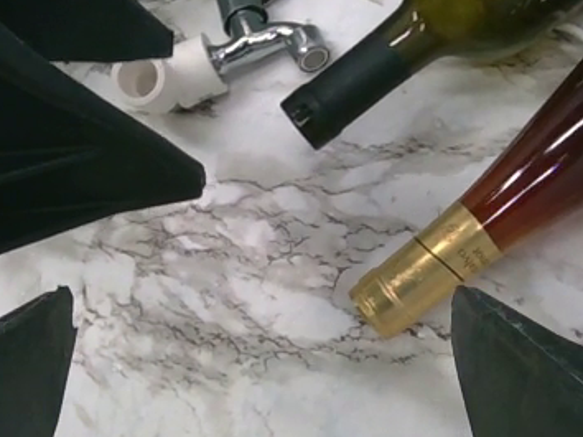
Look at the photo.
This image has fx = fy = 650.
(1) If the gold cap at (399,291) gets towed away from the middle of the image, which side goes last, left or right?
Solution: Left
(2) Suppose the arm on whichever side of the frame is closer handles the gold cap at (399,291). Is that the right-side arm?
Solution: Yes
